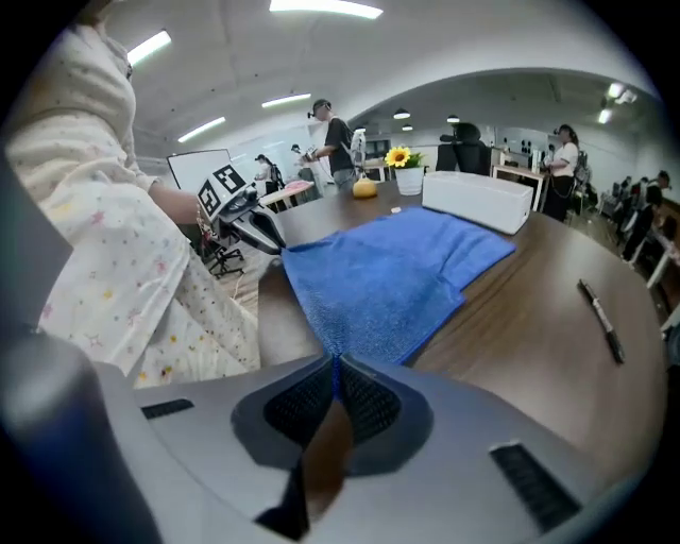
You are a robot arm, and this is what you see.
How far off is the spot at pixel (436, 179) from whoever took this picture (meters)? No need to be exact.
about 0.34 m
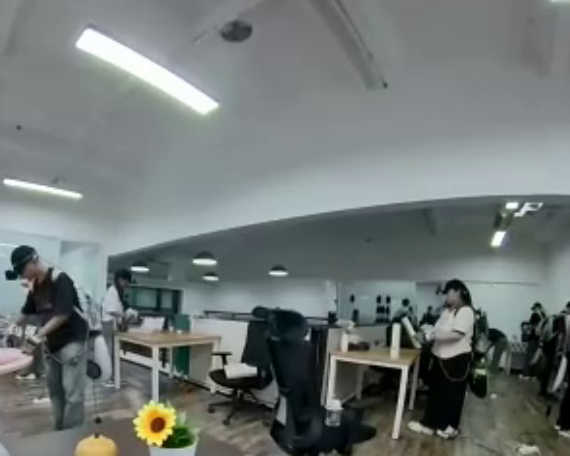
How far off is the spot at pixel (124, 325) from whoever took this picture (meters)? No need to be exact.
about 3.20 m
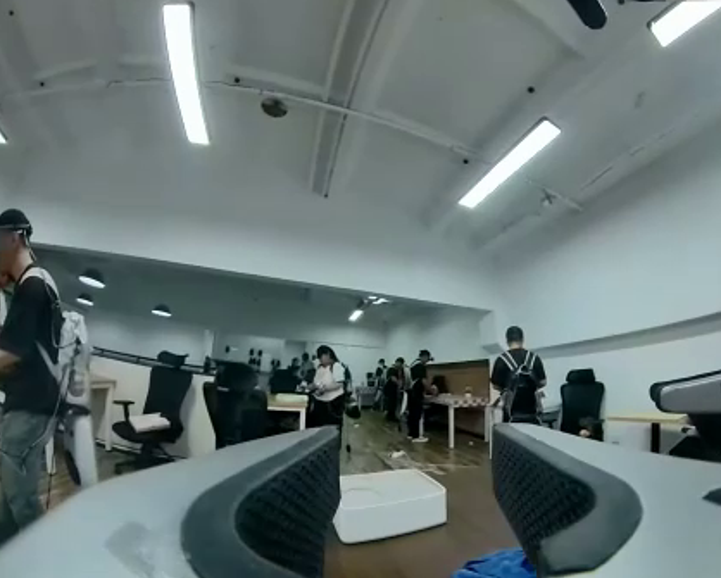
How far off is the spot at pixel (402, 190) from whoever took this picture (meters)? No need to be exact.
about 3.27 m
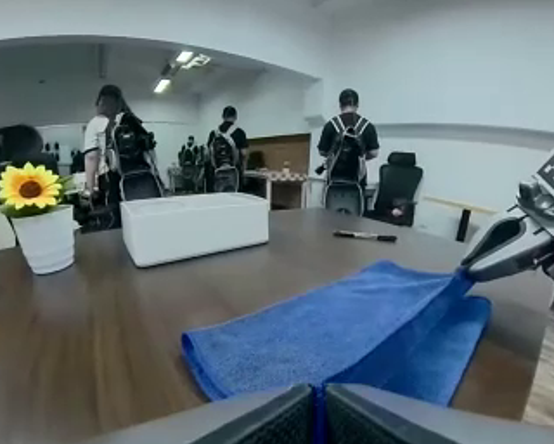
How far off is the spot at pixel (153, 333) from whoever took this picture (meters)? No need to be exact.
about 0.24 m
